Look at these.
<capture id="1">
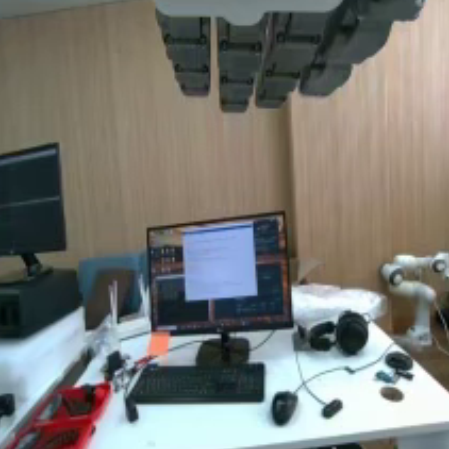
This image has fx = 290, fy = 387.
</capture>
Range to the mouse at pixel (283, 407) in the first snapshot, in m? Around 0.79m
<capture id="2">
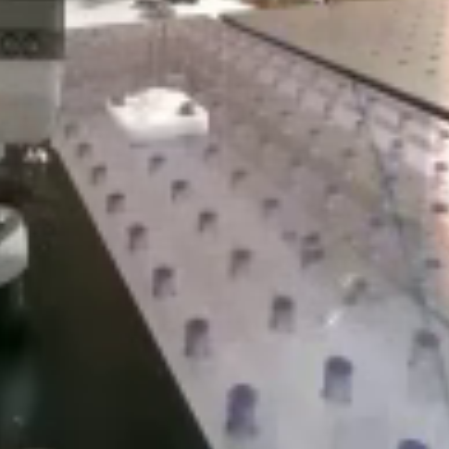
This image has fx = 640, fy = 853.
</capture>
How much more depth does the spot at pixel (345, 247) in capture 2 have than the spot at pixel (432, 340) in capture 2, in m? Around 0.04m
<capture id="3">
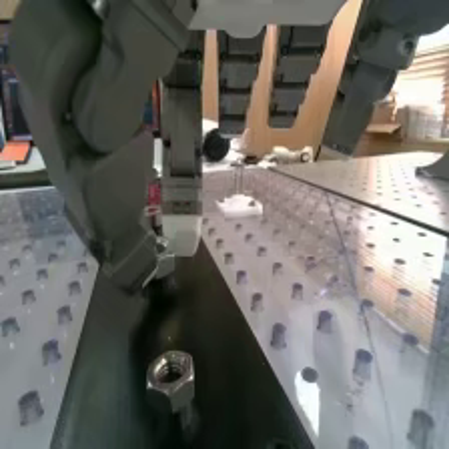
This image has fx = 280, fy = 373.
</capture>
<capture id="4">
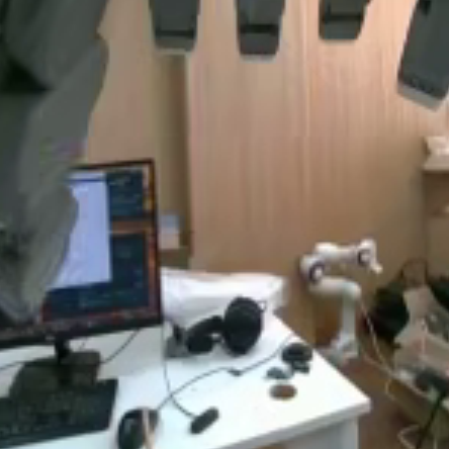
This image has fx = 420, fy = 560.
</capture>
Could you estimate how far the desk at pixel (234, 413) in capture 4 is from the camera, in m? Around 0.86m
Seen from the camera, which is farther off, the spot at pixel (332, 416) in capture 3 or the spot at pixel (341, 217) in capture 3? The spot at pixel (341, 217) in capture 3
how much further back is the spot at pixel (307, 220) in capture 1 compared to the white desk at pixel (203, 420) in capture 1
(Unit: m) Around 1.71m
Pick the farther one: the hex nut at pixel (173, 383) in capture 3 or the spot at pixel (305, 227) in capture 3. The spot at pixel (305, 227) in capture 3
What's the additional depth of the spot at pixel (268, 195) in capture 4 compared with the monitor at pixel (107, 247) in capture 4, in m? Around 1.69m
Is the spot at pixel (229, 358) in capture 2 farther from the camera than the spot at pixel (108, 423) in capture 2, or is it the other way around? The spot at pixel (229, 358) in capture 2
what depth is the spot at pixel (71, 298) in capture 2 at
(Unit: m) Around 0.16m
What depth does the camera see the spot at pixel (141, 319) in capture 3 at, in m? Around 0.12m
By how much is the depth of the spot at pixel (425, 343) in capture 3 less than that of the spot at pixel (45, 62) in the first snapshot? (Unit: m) 2.56m
